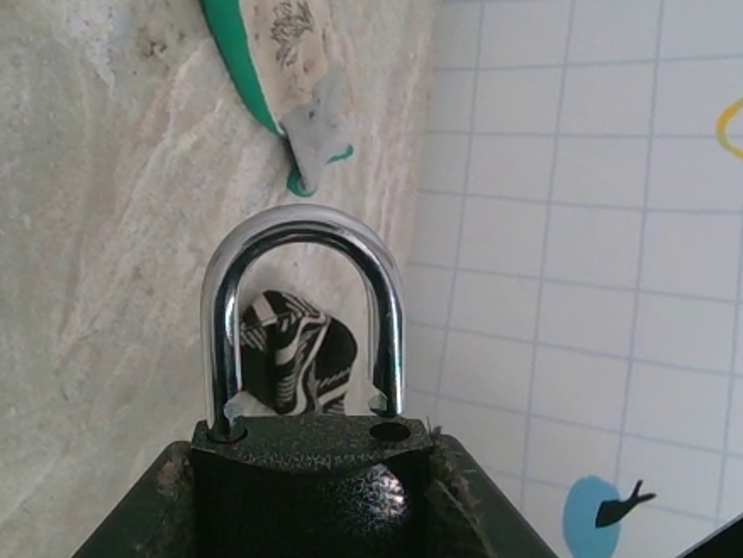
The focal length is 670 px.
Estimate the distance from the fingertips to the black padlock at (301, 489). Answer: 0.5 centimeters.
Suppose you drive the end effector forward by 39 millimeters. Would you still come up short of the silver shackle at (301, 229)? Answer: No.
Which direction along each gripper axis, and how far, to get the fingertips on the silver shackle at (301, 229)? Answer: Left 0.1 centimeters, up 3.0 centimeters, forward 1.8 centimeters.
